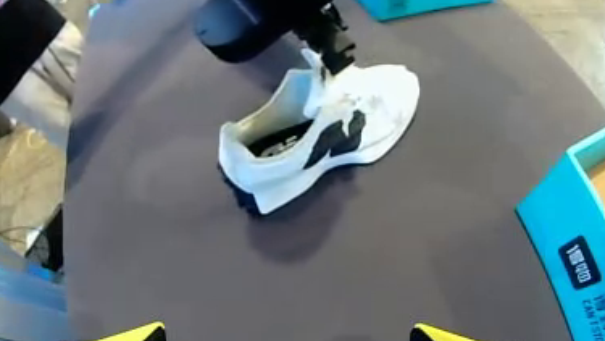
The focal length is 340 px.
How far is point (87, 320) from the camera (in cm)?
40.9
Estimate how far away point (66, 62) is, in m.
0.845
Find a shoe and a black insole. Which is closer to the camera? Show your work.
Shoe: pixel (323, 123), depth ≈ 36.5 cm
Black insole: pixel (265, 144), depth ≈ 42.0 cm
Compare the depths: 36.5 < 42.0
Closer to the camera: shoe
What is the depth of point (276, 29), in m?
0.232
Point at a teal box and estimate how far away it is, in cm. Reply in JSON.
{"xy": [552, 222], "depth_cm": 30.2}
